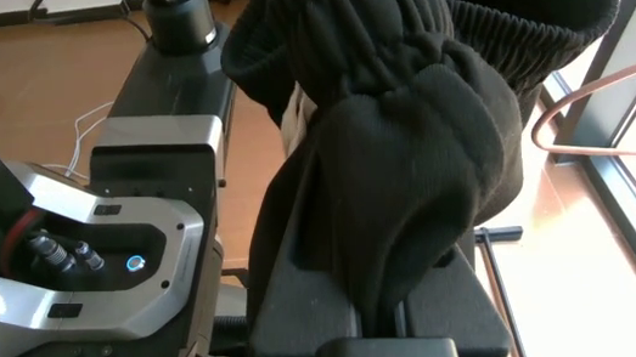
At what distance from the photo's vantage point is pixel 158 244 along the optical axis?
386mm

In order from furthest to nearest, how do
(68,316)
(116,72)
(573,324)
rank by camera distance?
1. (116,72)
2. (573,324)
3. (68,316)

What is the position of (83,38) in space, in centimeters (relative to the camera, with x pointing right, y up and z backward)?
(-142.4, 85.4, -235.5)

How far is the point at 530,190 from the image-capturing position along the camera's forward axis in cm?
129.3

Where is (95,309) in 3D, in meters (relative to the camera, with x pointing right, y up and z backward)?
(-0.191, -0.112, -0.342)

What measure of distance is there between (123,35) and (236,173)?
57.03 inches

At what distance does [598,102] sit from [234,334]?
1.19 m

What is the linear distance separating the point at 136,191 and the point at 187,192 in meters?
0.06

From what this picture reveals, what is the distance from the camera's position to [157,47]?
0.54 metres

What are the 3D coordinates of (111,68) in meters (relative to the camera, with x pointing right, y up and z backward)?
(-1.109, 0.592, -2.093)

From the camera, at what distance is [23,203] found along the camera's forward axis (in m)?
0.31

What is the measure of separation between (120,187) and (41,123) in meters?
1.81

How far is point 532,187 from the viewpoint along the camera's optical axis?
1.30 meters

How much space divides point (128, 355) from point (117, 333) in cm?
2.0

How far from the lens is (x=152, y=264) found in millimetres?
376

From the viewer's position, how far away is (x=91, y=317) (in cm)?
33.7

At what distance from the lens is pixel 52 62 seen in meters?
2.22

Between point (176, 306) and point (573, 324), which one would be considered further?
point (573, 324)

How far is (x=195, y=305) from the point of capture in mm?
363

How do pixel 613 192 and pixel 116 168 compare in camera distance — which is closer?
pixel 116 168

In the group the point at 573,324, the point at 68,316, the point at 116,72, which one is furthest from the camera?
the point at 116,72

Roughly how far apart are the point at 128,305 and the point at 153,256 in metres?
0.05

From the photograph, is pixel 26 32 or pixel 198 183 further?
pixel 26 32
